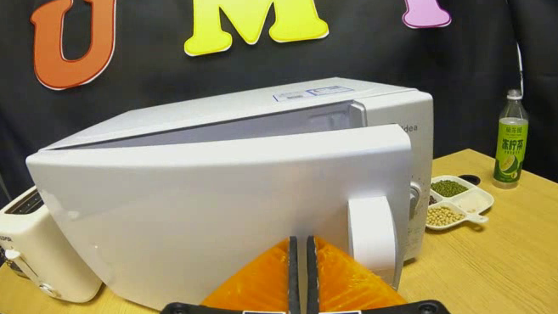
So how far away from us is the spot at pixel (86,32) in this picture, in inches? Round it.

The spot at pixel (86,32) sits about 19 inches away.

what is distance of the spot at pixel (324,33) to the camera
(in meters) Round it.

It's roughly 0.59 meters from the lens.

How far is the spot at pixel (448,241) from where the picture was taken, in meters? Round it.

About 0.32 meters.

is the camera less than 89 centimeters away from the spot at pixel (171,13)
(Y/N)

Y

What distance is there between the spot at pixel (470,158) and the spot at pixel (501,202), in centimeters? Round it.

22 centimeters or so.

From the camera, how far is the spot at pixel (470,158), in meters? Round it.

Depth: 0.53 meters.

